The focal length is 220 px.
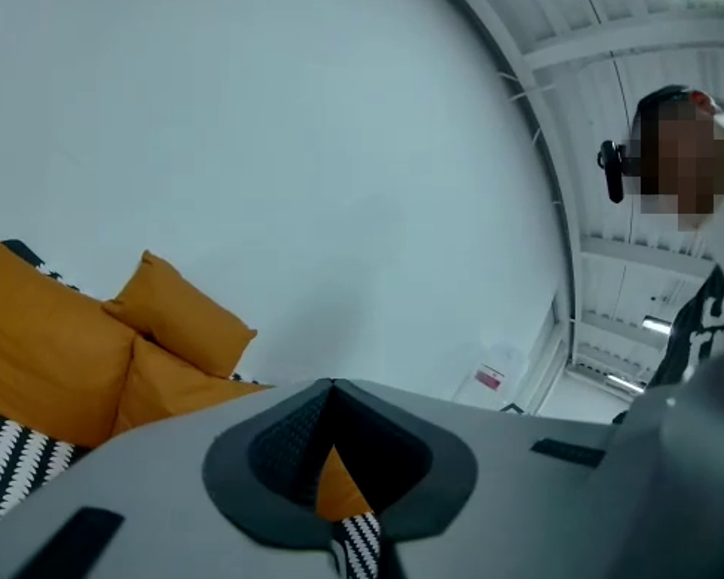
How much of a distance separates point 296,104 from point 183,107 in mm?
278

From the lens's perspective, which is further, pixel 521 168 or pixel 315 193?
pixel 521 168

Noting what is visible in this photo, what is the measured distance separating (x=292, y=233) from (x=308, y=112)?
0.33 m

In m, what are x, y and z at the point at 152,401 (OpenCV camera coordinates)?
(-0.384, 0.225, 0.297)

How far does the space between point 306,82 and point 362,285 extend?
607 mm

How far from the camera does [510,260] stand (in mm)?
1148

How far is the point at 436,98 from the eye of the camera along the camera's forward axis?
659 millimetres

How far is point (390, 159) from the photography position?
0.63 m

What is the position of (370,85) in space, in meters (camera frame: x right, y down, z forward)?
(0.045, -0.618, 0.529)

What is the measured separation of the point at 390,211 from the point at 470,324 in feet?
2.35

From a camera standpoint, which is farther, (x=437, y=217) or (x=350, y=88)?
(x=437, y=217)

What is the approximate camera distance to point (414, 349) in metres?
0.89

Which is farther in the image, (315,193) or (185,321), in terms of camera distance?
(315,193)

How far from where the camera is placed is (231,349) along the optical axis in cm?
45.0

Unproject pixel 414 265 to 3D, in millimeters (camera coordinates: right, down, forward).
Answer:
(183, -85, 781)

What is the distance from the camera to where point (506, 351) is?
3.573 feet

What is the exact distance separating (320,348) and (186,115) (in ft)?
2.35

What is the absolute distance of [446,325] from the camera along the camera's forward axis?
3.154 feet

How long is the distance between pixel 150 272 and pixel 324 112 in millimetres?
579

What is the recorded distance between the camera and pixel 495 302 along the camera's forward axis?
114.7 cm

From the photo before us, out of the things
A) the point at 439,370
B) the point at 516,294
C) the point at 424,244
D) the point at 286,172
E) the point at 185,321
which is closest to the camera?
the point at 185,321

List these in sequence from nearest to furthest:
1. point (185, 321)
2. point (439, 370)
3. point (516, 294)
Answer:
point (185, 321) < point (439, 370) < point (516, 294)

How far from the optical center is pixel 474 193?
87.3 centimetres
